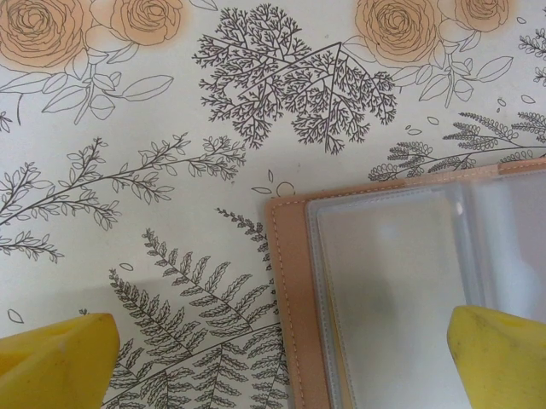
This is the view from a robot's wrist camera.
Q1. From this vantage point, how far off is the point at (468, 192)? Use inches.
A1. about 5.3 inches

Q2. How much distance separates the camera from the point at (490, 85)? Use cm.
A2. about 14.8 centimetres

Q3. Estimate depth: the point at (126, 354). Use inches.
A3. about 4.9 inches

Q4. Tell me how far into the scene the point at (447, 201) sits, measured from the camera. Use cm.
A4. about 13.2 centimetres

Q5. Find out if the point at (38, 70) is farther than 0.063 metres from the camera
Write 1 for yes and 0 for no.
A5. 1

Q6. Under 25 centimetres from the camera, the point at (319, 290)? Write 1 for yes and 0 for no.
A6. 1

